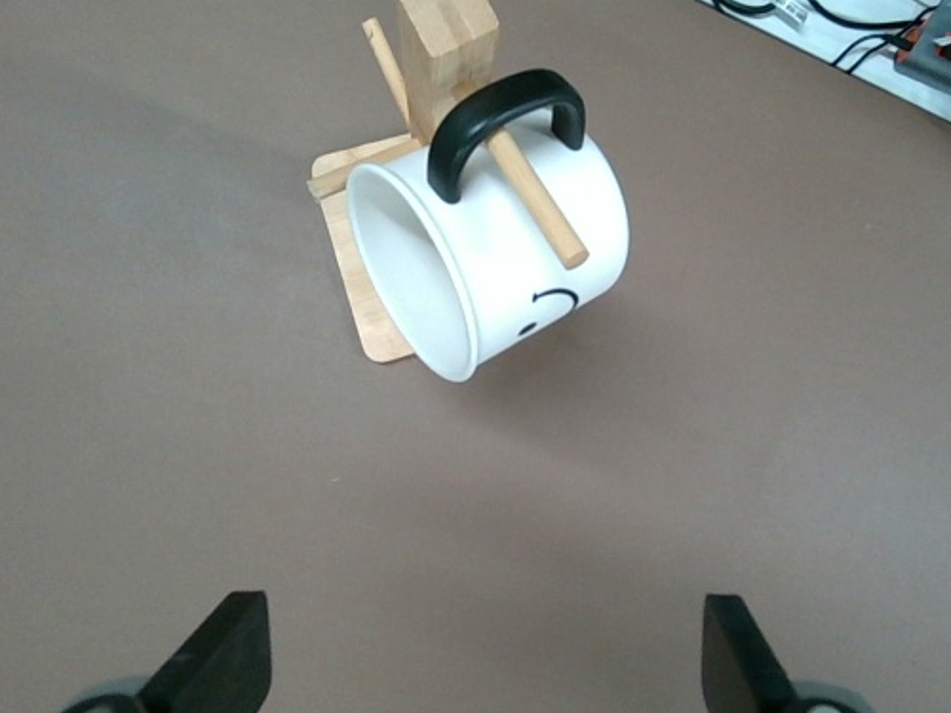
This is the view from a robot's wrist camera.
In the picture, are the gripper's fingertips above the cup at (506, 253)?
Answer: no
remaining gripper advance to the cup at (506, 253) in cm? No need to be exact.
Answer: 12
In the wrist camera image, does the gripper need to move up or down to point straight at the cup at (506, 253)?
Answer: up
